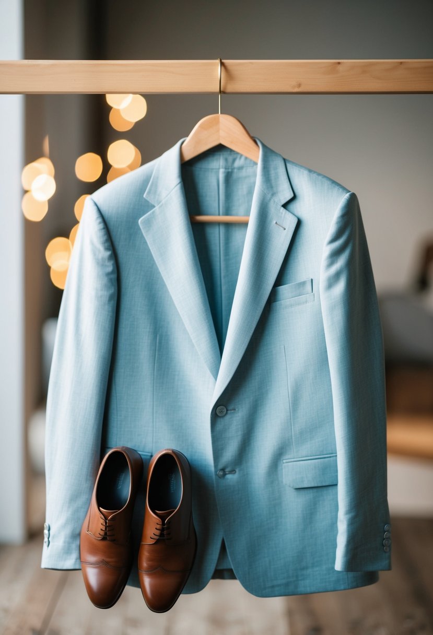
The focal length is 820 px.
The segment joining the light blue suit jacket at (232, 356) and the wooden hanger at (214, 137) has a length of 0.37 metres.
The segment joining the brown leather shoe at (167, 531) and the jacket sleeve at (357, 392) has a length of 0.38 metres.
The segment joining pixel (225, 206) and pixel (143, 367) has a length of 0.32 metres.
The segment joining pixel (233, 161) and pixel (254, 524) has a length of 0.63 metres.
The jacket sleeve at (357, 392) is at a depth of 1.33 metres.
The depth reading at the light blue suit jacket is 1.34 metres.
